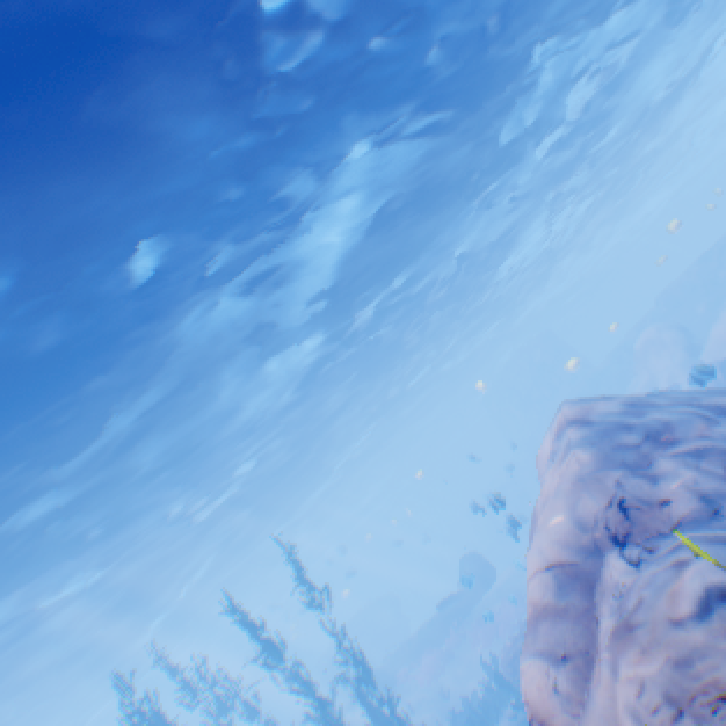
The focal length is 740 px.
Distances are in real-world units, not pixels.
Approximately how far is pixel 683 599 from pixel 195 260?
12451 mm

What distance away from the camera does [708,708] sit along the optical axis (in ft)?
13.7

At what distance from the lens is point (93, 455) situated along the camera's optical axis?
20.3 metres

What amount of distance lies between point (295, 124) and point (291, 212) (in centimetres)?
302

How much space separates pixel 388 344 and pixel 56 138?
2262cm

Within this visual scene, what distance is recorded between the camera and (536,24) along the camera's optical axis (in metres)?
16.5

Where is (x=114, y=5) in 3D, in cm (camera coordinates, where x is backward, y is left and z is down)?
(-894, 297, -436)

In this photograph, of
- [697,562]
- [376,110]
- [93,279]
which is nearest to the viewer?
[697,562]

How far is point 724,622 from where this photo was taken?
4479 mm

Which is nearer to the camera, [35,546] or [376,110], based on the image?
[376,110]

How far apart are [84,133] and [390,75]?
6249 mm

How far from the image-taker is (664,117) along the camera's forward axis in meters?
34.5

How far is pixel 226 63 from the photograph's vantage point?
11.0 metres

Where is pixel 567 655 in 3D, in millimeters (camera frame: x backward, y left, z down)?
(-7083, -1897, 2557)

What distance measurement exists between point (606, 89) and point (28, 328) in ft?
65.2

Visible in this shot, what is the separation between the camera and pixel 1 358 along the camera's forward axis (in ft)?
45.8

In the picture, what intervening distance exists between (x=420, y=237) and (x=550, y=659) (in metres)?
17.8

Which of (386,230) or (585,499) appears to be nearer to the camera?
(585,499)

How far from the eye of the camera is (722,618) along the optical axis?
4512 mm

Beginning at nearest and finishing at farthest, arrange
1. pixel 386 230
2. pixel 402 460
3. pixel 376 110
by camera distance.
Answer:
pixel 376 110 < pixel 386 230 < pixel 402 460

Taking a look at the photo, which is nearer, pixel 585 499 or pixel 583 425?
pixel 585 499

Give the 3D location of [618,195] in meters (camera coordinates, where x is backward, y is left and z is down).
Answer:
(-42.86, -15.75, -10.25)

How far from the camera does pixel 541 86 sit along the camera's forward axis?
790 inches
